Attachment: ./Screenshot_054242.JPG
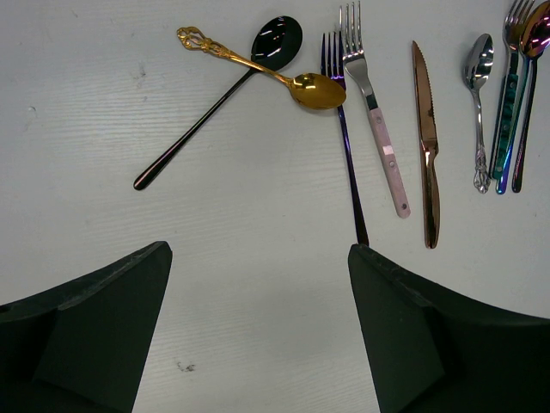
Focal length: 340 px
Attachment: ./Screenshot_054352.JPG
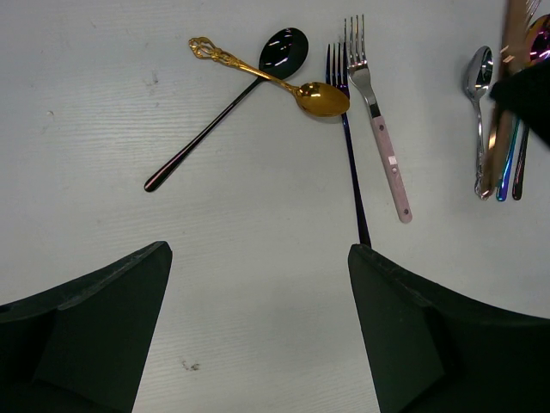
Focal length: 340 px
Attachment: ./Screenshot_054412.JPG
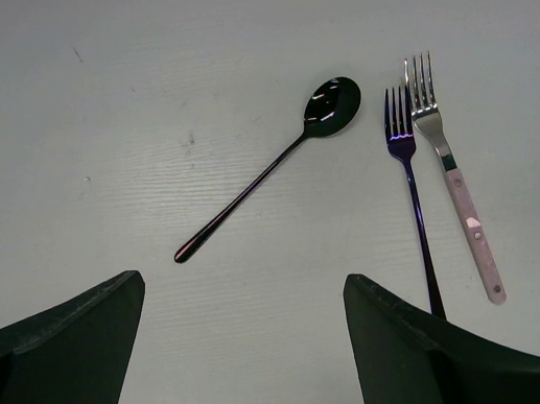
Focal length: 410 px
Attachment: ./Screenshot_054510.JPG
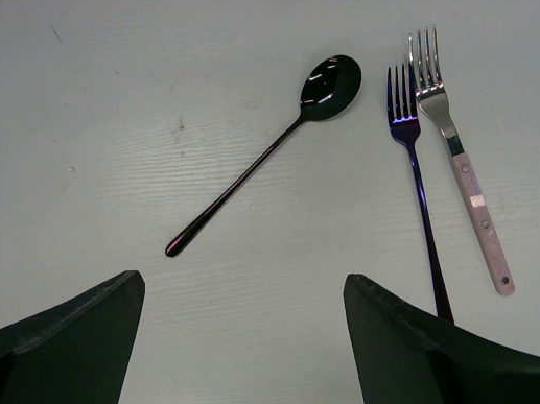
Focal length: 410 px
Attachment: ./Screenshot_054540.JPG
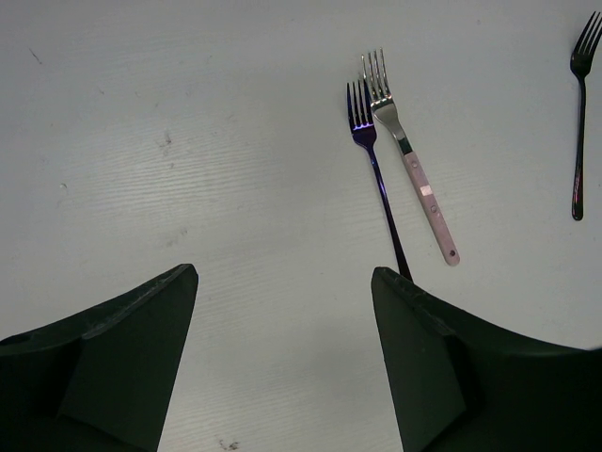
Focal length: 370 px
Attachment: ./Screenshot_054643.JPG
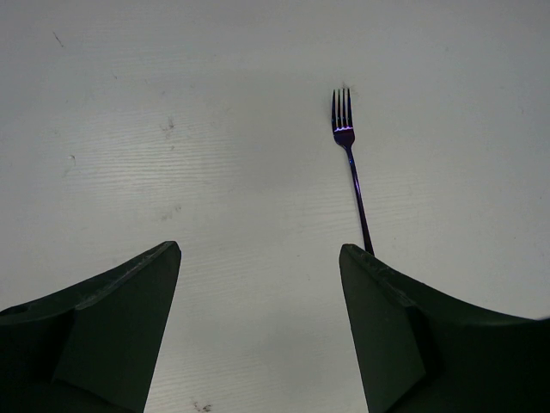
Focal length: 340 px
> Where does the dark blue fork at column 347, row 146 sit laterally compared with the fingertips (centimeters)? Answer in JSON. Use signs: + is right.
{"right_cm": 9}
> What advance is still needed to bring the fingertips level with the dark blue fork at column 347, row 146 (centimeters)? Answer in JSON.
{"value_cm": 20}
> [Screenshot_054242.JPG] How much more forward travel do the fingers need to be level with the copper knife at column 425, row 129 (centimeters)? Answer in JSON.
{"value_cm": 21}
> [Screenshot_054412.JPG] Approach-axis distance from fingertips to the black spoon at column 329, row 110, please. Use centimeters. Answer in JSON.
{"value_cm": 21}
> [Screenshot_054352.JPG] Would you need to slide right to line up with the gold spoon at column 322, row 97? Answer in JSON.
{"value": true}
